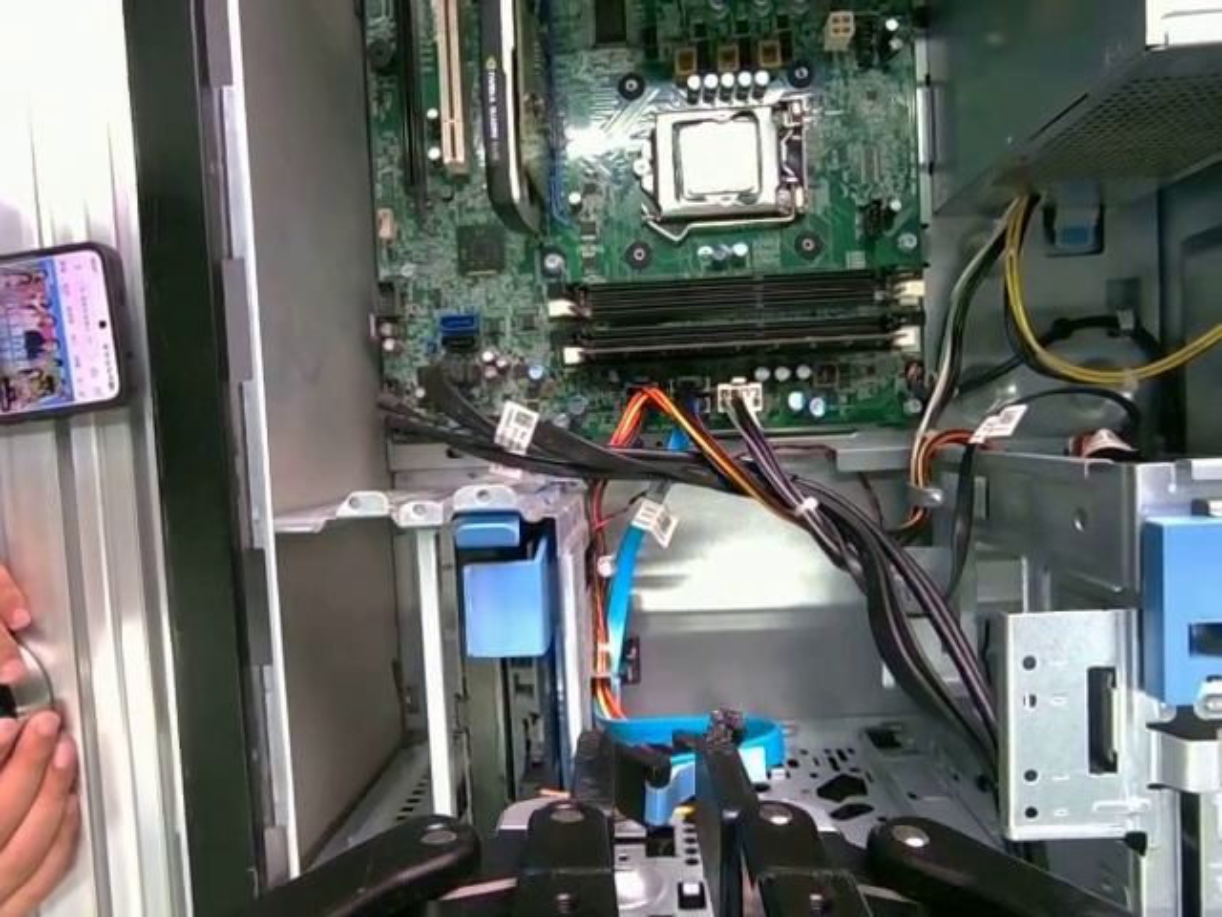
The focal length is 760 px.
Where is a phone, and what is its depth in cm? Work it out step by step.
Pixel: (58, 331)
Edge pixels: (59, 249), (62, 412)
Span in the image = √((62 − 59)² + (412 − 249)²) = 163 px
Actual span ≈ 7.8 cm
Distance = focal length × actual span / span in the image = 760 × 7.8 / 163 = 36.4 cm
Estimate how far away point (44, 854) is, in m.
0.366
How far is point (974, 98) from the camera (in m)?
0.292
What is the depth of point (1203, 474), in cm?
18.5
